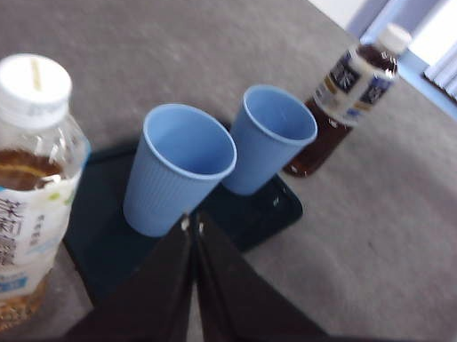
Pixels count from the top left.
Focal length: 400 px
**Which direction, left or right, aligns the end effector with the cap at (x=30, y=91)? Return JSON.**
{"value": "left"}

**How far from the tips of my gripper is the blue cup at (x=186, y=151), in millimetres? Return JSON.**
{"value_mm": 263}

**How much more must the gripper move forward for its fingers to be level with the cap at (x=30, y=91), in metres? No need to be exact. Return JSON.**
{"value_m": 0.06}

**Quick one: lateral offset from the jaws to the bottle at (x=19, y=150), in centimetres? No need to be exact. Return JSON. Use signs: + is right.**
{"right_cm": -8}

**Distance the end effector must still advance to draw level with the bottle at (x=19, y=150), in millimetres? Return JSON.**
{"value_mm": 59}

